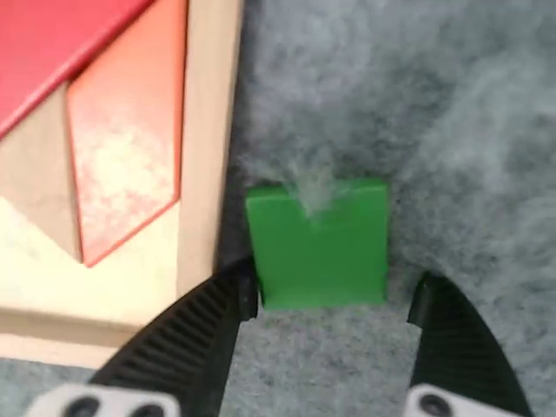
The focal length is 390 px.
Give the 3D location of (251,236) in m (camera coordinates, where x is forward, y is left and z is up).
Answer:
(0.106, 0.010, -0.007)

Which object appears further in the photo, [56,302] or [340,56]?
[56,302]

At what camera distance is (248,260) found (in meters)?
0.114

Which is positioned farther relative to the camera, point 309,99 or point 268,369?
point 268,369

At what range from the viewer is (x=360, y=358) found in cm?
13.0

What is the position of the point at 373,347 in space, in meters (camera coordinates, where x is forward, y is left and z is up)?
(0.128, -0.028, -0.045)

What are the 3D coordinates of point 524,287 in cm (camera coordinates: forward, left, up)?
(11.6, -7.0, -2.3)

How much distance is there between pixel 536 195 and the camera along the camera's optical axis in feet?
0.337

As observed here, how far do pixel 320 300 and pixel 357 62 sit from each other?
2.56 inches

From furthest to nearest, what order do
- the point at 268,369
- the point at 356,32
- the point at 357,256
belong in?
1. the point at 268,369
2. the point at 357,256
3. the point at 356,32

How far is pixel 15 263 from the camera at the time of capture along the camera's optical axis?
11.5cm

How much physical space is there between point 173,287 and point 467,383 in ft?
0.267

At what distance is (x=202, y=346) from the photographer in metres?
0.088

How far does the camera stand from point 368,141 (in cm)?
9.7

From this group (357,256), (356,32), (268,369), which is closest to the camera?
(356,32)

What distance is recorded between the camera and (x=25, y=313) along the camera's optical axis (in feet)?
0.398

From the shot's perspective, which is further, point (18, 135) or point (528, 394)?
point (528, 394)

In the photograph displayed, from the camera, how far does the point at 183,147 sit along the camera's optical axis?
0.093m

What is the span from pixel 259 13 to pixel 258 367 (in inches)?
4.24

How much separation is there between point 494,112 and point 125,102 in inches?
3.36

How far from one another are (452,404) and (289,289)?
52mm

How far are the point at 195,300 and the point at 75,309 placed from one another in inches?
1.91

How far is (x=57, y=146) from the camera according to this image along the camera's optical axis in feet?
0.305
